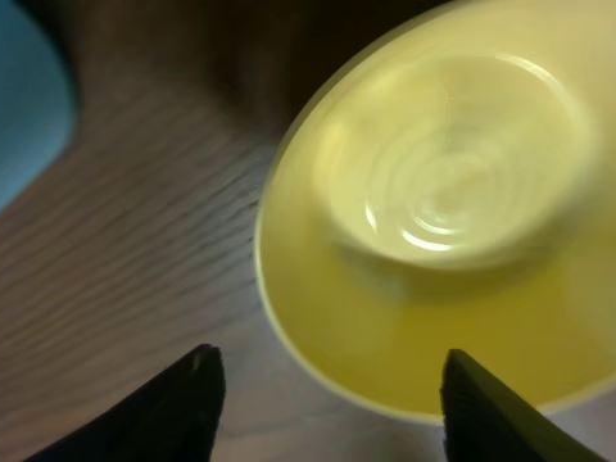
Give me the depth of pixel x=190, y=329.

around 6.9 in

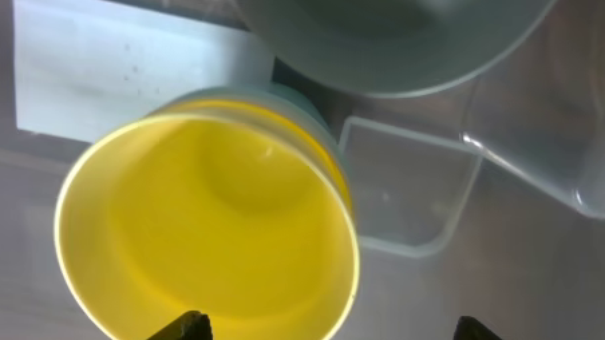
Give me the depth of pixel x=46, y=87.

around 8.8 in

